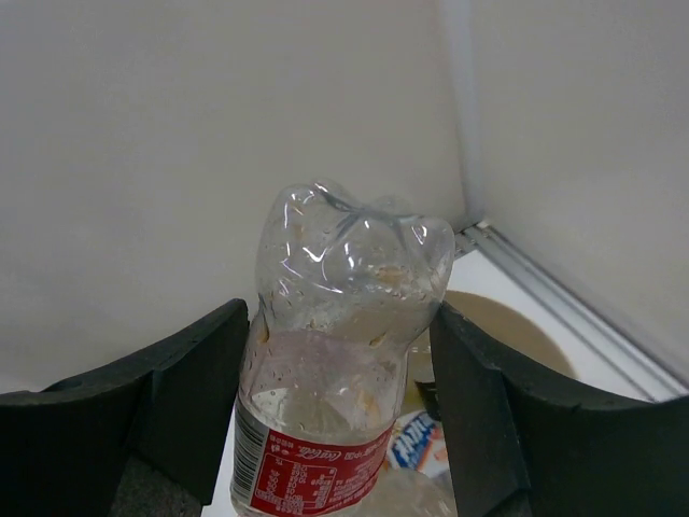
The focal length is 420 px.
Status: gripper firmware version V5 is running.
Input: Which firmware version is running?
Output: The gripper firmware version is V5.
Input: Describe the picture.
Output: Two black gripper fingers hold a clear plastic bottle with a red label, with other items behind it and pale walls around.
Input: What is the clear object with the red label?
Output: It is a plastic bottle.
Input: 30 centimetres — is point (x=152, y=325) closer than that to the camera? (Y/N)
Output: N
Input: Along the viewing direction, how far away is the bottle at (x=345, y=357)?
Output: Looking through the camera, the bottle at (x=345, y=357) is about 12.5 centimetres away.
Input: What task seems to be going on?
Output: Picking up an item
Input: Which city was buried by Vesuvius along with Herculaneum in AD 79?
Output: Pompeii was buried by the eruption of Vesuvius.
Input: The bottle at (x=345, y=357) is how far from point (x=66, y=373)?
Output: Measured in 3D, the distance from point (x=66, y=373) to the bottle at (x=345, y=357) is 72.1 centimetres.
